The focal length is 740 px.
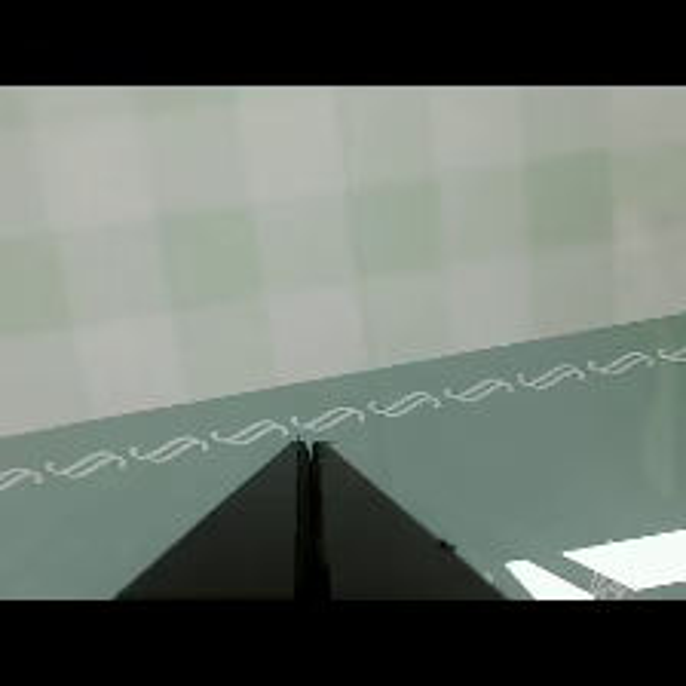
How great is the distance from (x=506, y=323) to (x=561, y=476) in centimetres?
8.1

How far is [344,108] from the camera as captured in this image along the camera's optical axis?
0.299 m

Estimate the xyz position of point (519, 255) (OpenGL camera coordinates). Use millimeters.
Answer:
(88, 44, -325)

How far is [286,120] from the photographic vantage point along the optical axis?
0.972ft

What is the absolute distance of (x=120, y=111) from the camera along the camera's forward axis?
285 mm

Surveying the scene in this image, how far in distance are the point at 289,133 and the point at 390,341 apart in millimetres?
98

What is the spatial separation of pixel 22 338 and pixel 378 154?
16.3 centimetres

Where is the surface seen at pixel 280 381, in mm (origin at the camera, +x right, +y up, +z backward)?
(-17, -11, -318)

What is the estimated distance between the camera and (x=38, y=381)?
11.86 inches

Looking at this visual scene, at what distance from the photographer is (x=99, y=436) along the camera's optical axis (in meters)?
0.310

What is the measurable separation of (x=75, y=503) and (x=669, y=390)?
0.278 m

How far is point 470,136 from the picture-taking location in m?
0.311

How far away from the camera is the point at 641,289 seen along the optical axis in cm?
33.8

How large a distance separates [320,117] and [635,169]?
0.470 ft

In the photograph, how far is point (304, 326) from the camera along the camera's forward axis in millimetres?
315

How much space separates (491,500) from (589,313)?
0.098 m

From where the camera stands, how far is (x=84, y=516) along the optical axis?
316 millimetres

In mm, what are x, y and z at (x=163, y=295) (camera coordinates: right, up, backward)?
(-64, 24, -303)
